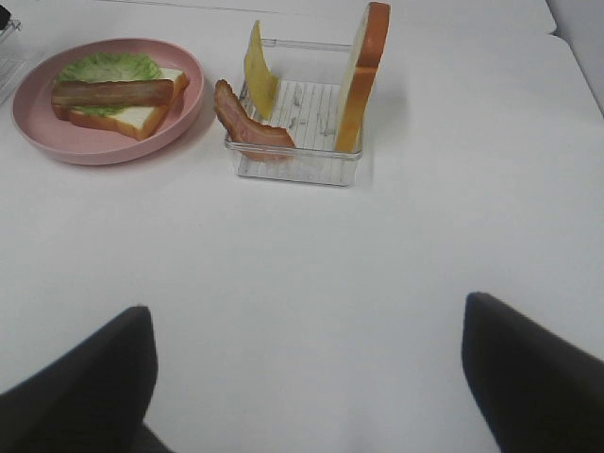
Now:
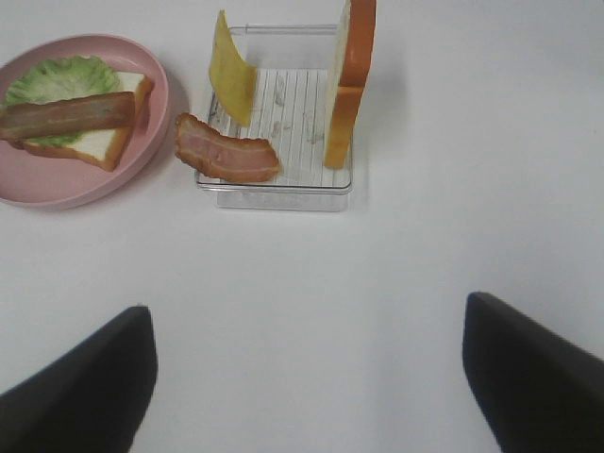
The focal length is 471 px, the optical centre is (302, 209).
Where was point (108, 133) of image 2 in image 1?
[147, 109]
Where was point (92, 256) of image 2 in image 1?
[120, 205]
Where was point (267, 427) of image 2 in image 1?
[271, 351]
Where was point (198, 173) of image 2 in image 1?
[227, 136]
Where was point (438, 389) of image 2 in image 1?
[431, 330]
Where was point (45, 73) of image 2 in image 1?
[96, 62]
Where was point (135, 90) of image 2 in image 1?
[174, 80]
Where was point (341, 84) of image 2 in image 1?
[358, 65]
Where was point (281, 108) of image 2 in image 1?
[299, 108]
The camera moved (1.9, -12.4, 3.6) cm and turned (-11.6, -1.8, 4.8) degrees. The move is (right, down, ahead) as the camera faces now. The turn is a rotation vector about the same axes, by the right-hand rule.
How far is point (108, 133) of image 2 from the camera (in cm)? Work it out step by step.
Same point in image 1: (147, 109)
Lens distortion: small
Corrected for the turn = (147, 109) rotated by (11.6, 1.8, -4.8) degrees = (142, 19)
Shift in y = 19 − 133 = -114 px
Pixels from centre = 19 − 209 = -190 px
Depth = (focal length × move down − pixels from centre × move ahead) / shift = (471 × (-12.4) − (-190) × 3.6) / (-114) = (-5840.4 − (-684)) / (-114) = -5156.4 / (-114) = 45.2 cm
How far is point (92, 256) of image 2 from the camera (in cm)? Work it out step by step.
Same point in image 1: (120, 205)
Lens distortion: small
Corrected for the turn = (120, 205) rotated by (11.6, 1.8, -4.8) degrees = (130, 124)
Shift in y = 124 − 256 = -132 px
Pixels from centre = 124 − 209 = -85 px
Depth = (focal length × move down − pixels from centre × move ahead) / shift = (471 × (-12.4) − (-85) × 3.6) / (-132) = (-5840.4 − (-306)) / (-132) = -5534.4 / (-132) = 41.9 cm
